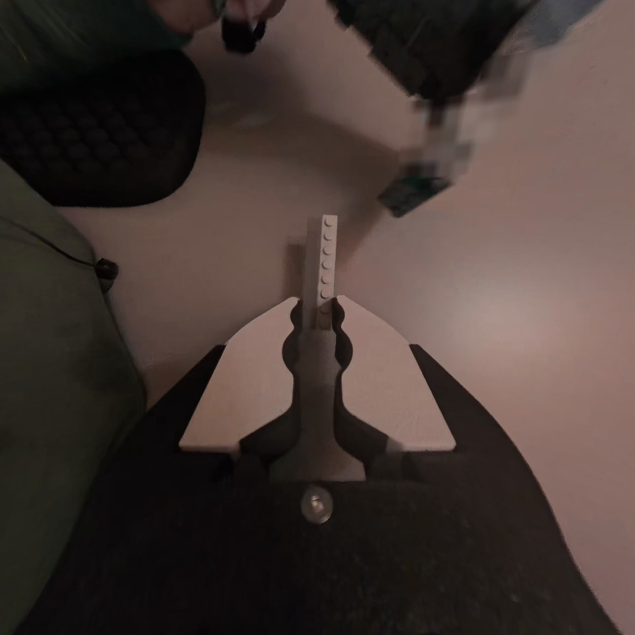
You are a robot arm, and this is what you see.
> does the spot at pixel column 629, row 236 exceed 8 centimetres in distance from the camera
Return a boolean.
True
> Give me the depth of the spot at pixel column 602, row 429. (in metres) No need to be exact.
It's 0.15 metres away.
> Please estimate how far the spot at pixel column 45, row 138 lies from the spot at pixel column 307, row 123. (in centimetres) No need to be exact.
That's roughly 19 centimetres.
